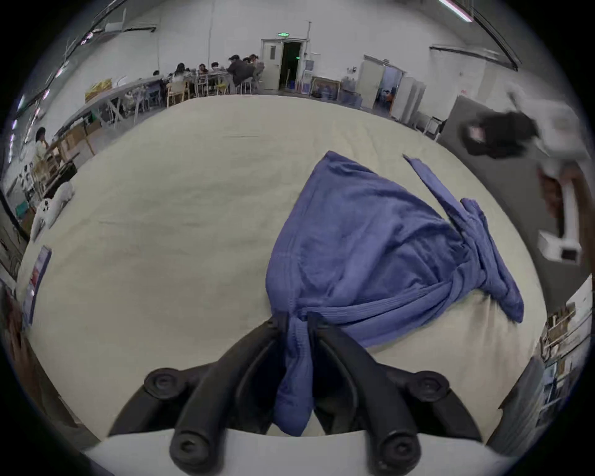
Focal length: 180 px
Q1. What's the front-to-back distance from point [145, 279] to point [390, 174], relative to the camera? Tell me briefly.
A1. 19 centimeters more distance.

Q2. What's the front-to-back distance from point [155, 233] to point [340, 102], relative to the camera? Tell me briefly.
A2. 453 centimeters more distance.

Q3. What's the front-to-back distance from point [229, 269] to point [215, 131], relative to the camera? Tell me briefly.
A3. 21 centimeters more distance.

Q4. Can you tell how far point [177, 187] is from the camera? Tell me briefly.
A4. Looks like 22 centimeters.

